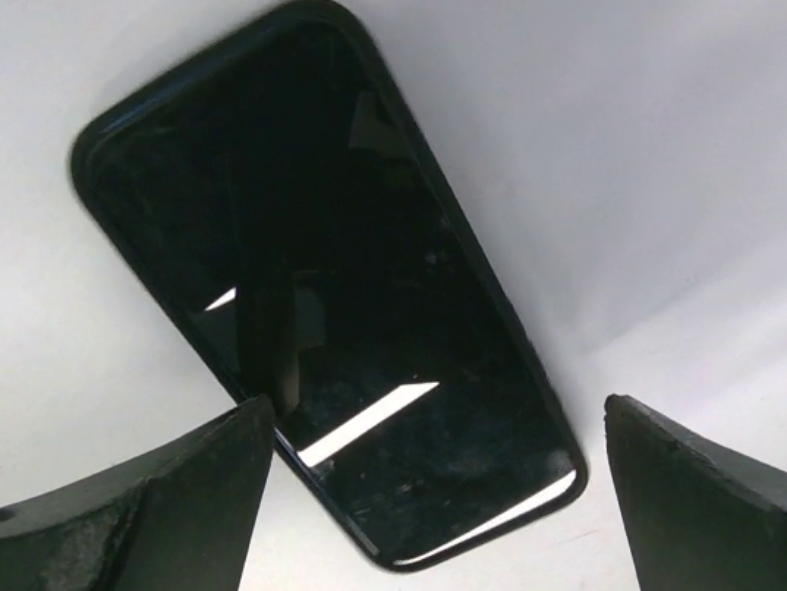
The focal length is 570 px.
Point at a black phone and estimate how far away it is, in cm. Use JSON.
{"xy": [327, 280], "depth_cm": 14.4}
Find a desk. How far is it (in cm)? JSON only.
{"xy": [702, 164], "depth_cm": 13.9}
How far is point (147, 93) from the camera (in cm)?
12.2
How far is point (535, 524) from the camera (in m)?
0.186
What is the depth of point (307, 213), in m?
0.136
